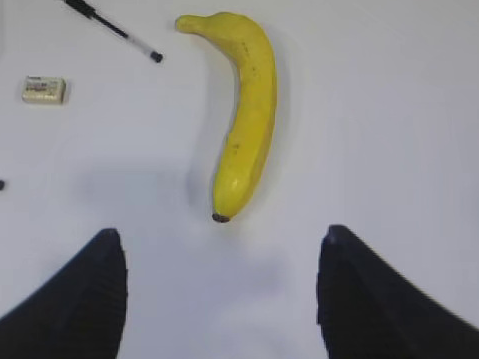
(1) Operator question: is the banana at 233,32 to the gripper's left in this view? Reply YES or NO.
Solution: NO.
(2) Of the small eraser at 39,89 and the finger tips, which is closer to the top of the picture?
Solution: The small eraser at 39,89 is nearer the top of the picture than the finger tips.
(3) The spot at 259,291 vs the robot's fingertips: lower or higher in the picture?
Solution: In the picture, the spot at 259,291 appears lower than the robot's fingertips.
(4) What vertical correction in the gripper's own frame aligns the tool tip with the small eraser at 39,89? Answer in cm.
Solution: In the end effector's frame, the vertical correction needed to align with the small eraser at 39,89 is 6.4 cm down.
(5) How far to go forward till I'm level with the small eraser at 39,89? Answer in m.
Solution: The forward distance from the fingertips along the tool axis to the small eraser at 39,89 is 0.308 m.
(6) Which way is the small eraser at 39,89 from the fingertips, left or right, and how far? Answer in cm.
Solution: Taken left-right from the claw, the small eraser at 39,89 is located 14.8 cm to the left.
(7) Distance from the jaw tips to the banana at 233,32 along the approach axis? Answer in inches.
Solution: Only counting the approach direction, the banana at 233,32 is forward of the fingertip plane by 12.6 in.
